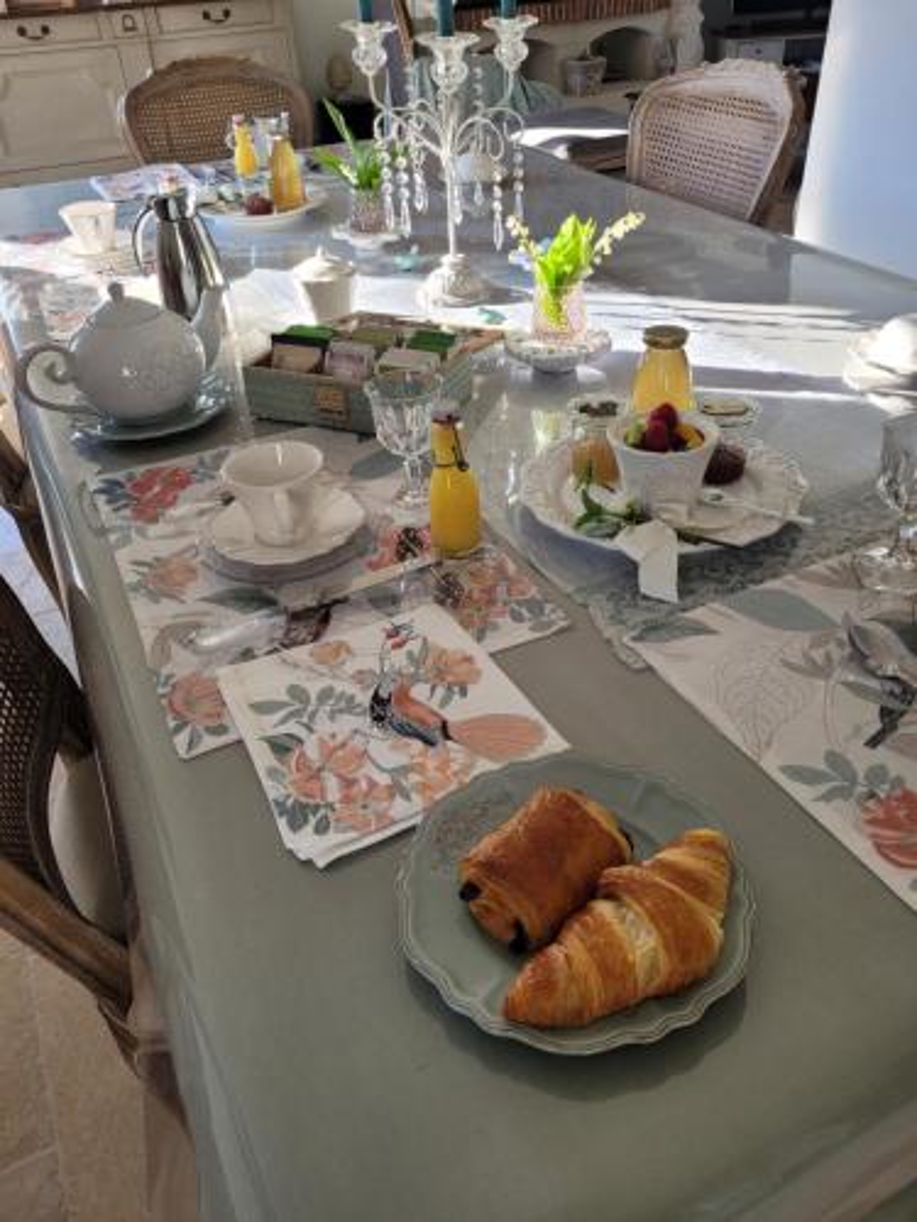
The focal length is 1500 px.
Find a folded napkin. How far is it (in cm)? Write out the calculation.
Location: (377, 729)
Endpoints: (253, 758), (522, 695)
Size in pixels = √((522 - 253)² + (758 - 695)²) = 276 px
Physical size ≈ 20.5 cm
Depth = focal length · physical size / size in pixels = 1500 · 20.5 / 276 = 111.4 cm
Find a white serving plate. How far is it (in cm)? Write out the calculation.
Location: (705, 519)
Endpoints: (522, 497), (800, 502)
Size in pixels = √((800 - 522)² + (502 - 497)²) = 278 px
Physical size ≈ 24.7 cm
Depth = focal length · physical size / size in pixels = 1500 · 24.7 / 278 = 133.3 cm
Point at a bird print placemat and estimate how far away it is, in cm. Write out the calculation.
Location: (233, 604)
Endpoints: (125, 580), (531, 580)
Size in pixels = 531 - 125 = 406 px
Physical size ≈ 34.2 cm
Depth = focal length · physical size / size in pixels = 1500 · 34.2 / 406 = 126.4 cm
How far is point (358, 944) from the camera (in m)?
0.974
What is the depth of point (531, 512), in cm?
132.9
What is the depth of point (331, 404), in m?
1.504
